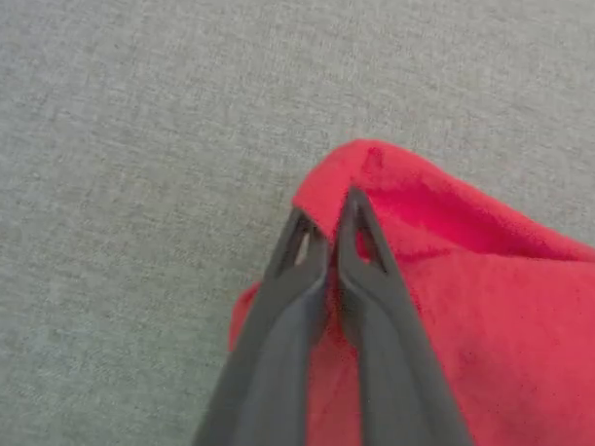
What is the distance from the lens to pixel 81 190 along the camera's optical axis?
14.7cm

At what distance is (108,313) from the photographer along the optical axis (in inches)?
5.57

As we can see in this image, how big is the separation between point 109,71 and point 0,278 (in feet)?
0.233

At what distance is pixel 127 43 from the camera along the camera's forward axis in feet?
0.526

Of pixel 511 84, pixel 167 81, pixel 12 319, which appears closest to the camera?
pixel 12 319

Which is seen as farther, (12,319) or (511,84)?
(511,84)

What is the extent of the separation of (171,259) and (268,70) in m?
0.072

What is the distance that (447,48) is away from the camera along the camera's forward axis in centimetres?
18.2

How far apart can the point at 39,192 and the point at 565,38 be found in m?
0.210

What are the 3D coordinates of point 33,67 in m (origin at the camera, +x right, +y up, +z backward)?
(-0.086, 0.050, -0.153)

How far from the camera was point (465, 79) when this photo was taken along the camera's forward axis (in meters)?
0.180

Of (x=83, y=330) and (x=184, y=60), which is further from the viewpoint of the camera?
(x=184, y=60)

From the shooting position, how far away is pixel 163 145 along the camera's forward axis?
15.4 cm

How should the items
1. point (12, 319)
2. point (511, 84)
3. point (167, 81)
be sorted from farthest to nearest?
point (511, 84)
point (167, 81)
point (12, 319)

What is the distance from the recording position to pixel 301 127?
0.163 metres

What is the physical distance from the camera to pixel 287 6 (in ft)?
0.572

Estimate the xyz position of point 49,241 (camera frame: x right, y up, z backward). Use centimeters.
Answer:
(-7.2, -0.5, -14.3)

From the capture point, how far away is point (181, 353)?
5.60 inches

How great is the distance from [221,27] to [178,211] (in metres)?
0.069

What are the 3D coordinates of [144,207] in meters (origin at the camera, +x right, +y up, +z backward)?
(-0.047, 0.005, -0.149)

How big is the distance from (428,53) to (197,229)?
110 millimetres

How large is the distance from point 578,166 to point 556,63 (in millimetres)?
46

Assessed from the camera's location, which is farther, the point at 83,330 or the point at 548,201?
the point at 548,201
